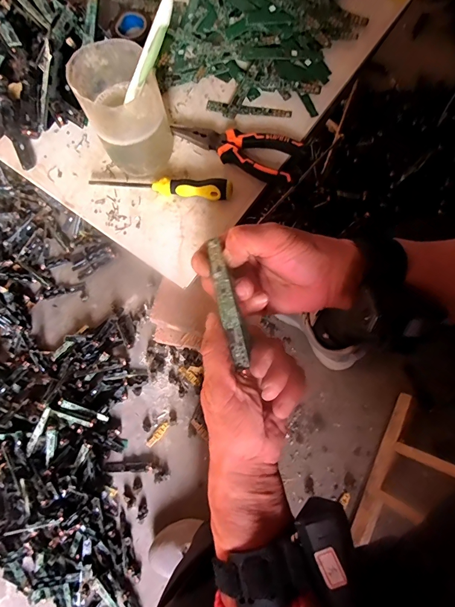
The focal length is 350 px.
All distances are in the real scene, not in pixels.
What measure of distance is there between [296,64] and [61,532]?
0.82 metres

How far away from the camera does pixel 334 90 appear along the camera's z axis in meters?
0.41

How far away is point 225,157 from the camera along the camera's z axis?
1.267ft

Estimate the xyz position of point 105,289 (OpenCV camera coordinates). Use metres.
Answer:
(-0.286, -0.033, 0.820)

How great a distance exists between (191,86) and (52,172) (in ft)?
0.63

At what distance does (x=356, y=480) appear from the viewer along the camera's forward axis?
0.69 metres

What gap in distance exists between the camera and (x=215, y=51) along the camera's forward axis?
16.39 inches

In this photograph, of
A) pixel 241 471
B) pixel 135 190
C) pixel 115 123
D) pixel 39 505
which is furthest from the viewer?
pixel 39 505

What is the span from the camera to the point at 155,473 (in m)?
0.70

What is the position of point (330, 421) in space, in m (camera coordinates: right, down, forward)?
(0.212, 0.242, 0.718)

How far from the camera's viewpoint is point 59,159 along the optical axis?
1.311 feet

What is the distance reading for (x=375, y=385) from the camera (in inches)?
28.70

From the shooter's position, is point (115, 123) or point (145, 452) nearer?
point (115, 123)

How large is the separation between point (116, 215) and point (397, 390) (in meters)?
0.64

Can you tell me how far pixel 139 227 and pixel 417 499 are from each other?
0.69 metres

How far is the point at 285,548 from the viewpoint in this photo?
0.796 feet

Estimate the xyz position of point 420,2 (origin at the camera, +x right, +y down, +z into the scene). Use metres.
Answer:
(0.499, -0.776, 0.903)

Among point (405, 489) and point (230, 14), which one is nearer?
point (230, 14)

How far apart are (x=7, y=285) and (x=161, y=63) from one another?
61.4 cm

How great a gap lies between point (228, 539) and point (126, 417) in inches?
21.79

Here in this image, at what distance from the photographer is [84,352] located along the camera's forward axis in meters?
0.76

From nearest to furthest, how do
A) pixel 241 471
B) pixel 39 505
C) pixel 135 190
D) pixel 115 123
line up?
pixel 241 471, pixel 115 123, pixel 135 190, pixel 39 505

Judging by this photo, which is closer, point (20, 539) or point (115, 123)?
point (115, 123)
